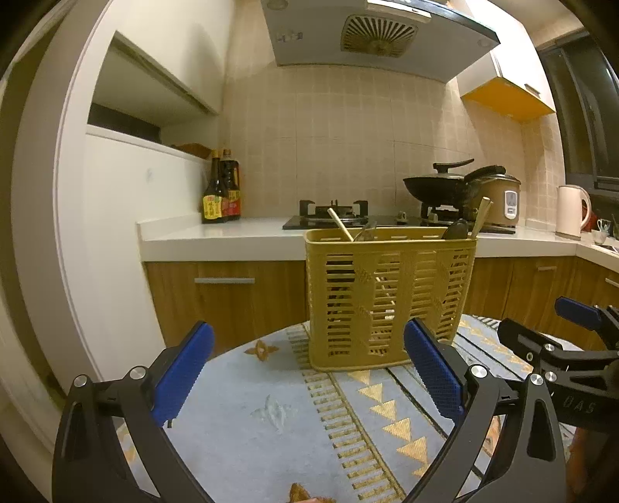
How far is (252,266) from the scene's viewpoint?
489 millimetres

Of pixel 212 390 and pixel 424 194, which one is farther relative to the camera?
pixel 424 194

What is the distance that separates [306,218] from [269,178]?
15.06 inches

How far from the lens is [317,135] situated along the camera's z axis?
97.0cm

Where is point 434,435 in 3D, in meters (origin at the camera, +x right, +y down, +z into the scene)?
(0.110, 0.156, 0.144)

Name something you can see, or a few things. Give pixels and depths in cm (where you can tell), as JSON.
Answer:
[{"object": "metal utensil", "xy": [365, 233]}, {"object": "pale wooden stick", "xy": [339, 223], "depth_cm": 26.7}, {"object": "patterned tablecloth", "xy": [271, 417], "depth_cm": 18.5}]

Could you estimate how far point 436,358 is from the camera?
0.238 feet

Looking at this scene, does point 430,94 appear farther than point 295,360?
Yes

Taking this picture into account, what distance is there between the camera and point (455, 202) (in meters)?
0.70

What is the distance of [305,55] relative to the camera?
801mm

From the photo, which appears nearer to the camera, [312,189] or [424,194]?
[424,194]

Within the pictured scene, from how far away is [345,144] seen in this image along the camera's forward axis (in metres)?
0.98

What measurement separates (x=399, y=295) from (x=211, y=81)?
3.588 ft

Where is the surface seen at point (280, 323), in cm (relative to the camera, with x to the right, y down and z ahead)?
(-6.5, 14.9, 52.5)

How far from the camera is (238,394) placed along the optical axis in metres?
0.21

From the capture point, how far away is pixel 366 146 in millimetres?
983

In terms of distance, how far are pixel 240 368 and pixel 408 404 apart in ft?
0.63

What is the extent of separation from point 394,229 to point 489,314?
1.801ft
